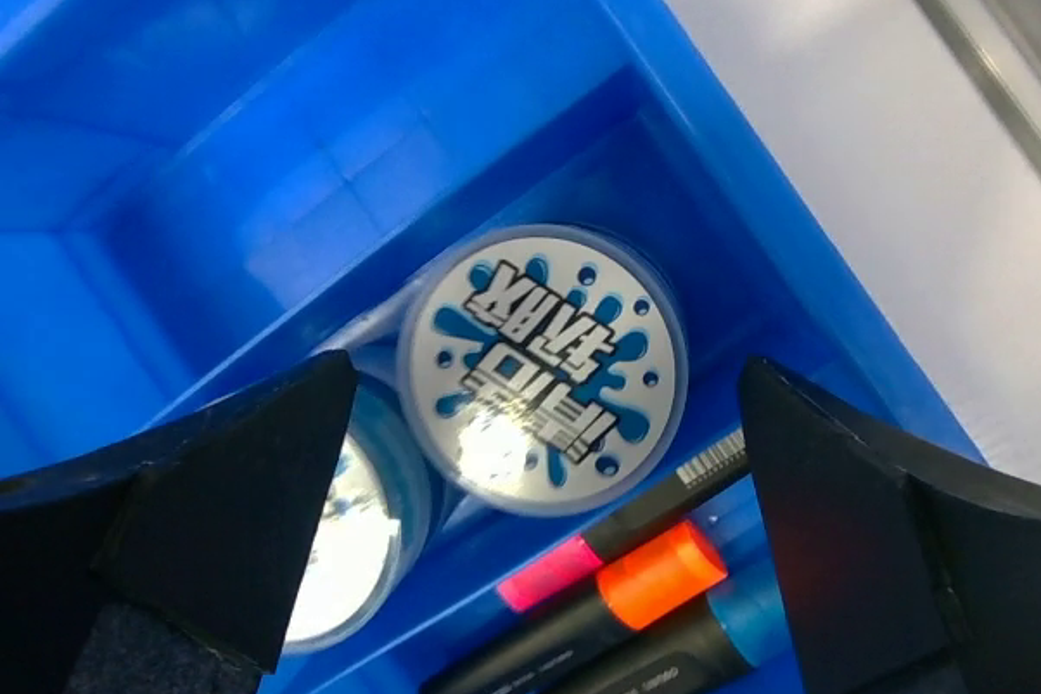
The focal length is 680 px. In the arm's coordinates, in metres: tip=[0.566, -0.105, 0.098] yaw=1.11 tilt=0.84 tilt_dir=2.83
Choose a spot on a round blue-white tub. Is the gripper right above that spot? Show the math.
Round blue-white tub: pixel (542, 366)
Where the gripper would land: (542, 369)
Gap right in the picture ≈ 0.000 m
Gap up in the picture ≈ 0.001 m
Picture right, in the arm's axes = (cos(yaw), sin(yaw)) = (cos(1.11), sin(1.11)) = (0.445, 0.896)
Picture up, in the arm's axes = (-sin(yaw), cos(yaw)) = (-0.896, 0.445)
Move = gap right * picture right + gap up * picture up = 0.000 * (0.445, 0.896) + 0.001 * (-0.896, 0.445) = (-0.001, 0.000) m
Goal = tip + move = (0.566, -0.105) + (-0.001, 0.000) = (0.565, -0.105) m
Distance to move = sqrt((-0.001)^2 + 0.000^2) = 0.001 m
Lined up (within 0.02 m)? 0.001 < 0.02, so yes
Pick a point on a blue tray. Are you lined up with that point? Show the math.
Blue tray: pixel (728, 167)
Where the gripper would land: (542, 369)
Gap right in the picture ≈ 0.038 m
Gap up in the picture ≈ 0.042 m
Picture right, in the arm's axes = (cos(yaw), sin(yaw)) = (cos(1.11), sin(1.11)) = (0.445, 0.896)
Picture up, in the arm's axes = (-sin(yaw), cos(yaw)) = (-0.896, 0.445)
Move = gap right * picture right + gap up * picture up = 0.038 * (0.445, 0.896) + 0.042 * (-0.896, 0.445) = (-0.021, 0.053) m
Goal = tip + move = (0.566, -0.105) + (-0.021, 0.053) = (0.545, -0.052) m
Distance to move = sqrt((-0.021)^2 + 0.053^2) = 0.057 m
Lined up (within 0.02 m)? 0.057 >= 0.02, so no
